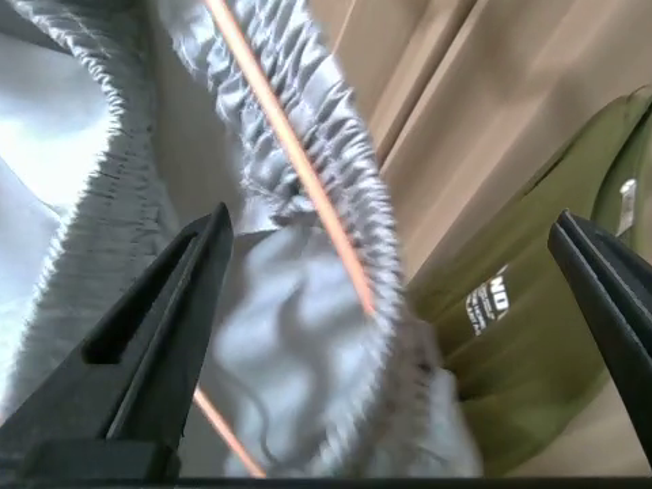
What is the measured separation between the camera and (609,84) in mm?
503

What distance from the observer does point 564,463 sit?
0.777 meters

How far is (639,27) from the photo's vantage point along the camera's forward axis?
44.8cm

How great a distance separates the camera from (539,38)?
21.74 inches

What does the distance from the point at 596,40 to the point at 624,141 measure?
21.9 cm

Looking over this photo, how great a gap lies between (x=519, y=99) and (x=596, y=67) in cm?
11.7

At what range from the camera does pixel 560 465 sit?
789 millimetres

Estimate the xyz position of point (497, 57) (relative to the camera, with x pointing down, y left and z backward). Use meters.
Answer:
(-0.266, -0.244, -0.606)

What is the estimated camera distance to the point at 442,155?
743 mm

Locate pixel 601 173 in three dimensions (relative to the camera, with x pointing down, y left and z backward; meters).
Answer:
(-0.063, -0.243, -0.369)

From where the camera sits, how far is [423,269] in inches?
33.34

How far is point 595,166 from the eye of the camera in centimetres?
37.3

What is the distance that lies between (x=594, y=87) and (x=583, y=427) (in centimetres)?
56.0

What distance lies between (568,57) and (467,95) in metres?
0.158

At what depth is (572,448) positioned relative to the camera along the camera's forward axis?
754mm

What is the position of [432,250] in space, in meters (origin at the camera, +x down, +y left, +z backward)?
(0.011, -0.200, -0.810)
